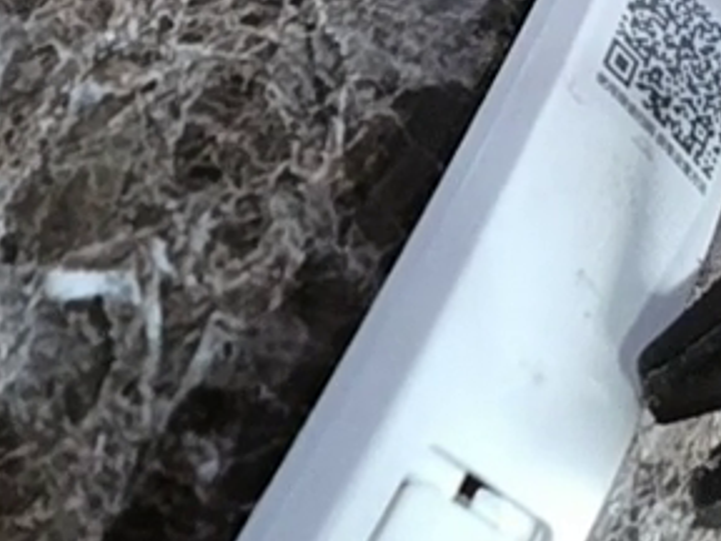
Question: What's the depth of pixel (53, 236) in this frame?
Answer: 9.7 cm, roughly.

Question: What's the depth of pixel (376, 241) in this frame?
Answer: 11.7 cm, roughly.

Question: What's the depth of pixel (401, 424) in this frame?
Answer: 9.2 cm, roughly.

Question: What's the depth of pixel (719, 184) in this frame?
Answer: 12.1 cm, roughly.

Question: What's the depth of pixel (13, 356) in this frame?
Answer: 9.4 cm, roughly.

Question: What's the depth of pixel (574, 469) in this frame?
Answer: 10.3 cm, roughly.

